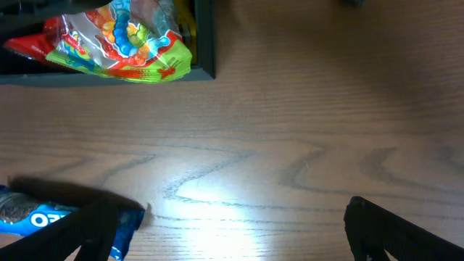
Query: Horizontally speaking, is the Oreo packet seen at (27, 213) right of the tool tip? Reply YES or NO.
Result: NO
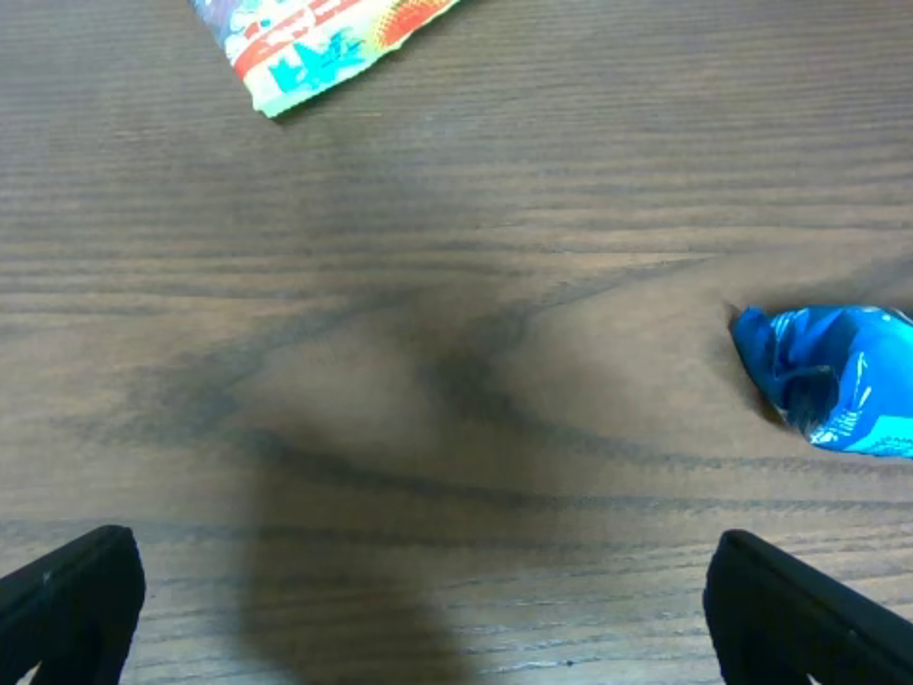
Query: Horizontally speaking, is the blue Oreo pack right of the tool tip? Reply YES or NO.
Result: YES
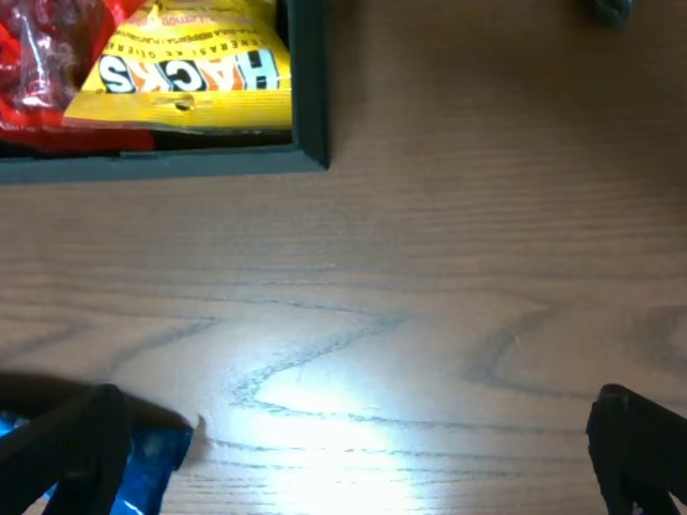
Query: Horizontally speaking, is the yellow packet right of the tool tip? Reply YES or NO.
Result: NO
